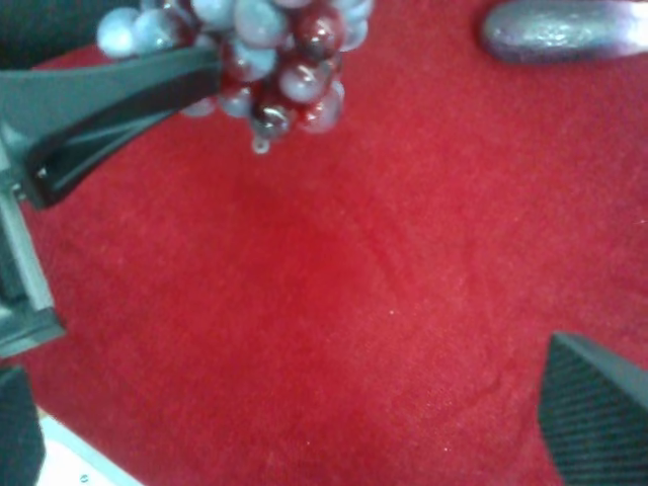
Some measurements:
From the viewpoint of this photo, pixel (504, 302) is 45 cm away.
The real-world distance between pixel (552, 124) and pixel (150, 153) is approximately 31 cm.
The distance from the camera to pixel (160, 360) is 49 cm.
